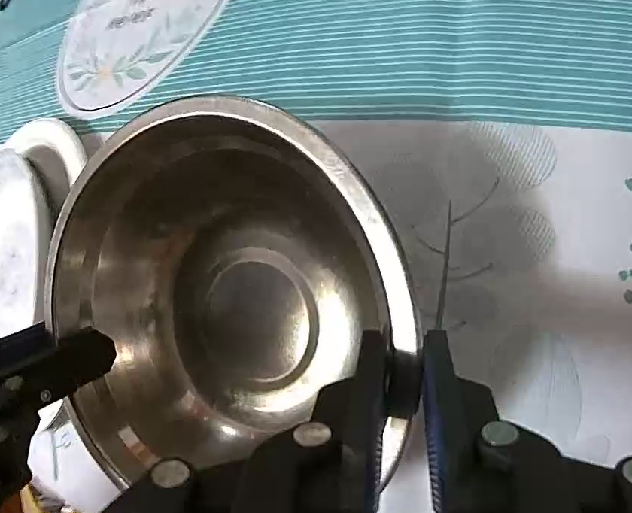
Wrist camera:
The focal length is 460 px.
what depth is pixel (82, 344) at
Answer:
6.3 inches
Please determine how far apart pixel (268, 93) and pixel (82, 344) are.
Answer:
5.8 inches
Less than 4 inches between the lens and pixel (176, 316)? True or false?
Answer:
False
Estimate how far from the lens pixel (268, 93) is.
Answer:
8.8 inches
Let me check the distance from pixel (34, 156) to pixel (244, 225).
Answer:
9.0 inches
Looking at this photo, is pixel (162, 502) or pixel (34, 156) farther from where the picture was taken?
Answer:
Pixel (34, 156)
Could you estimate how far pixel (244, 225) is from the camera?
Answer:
6.9 inches
